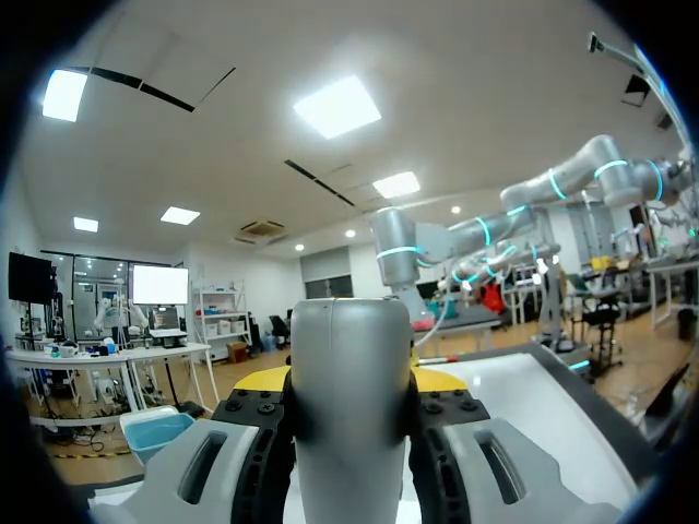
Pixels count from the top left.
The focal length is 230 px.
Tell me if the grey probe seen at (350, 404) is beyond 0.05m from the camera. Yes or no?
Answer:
Yes
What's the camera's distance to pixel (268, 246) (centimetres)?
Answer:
Approximately 514.8cm
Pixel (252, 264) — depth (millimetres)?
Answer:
Approximately 5251mm
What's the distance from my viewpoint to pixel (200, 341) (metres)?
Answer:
Approximately 3.625m
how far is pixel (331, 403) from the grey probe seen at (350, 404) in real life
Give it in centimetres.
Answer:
Approximately 0.7cm
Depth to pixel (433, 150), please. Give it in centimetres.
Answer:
Approximately 245.3cm
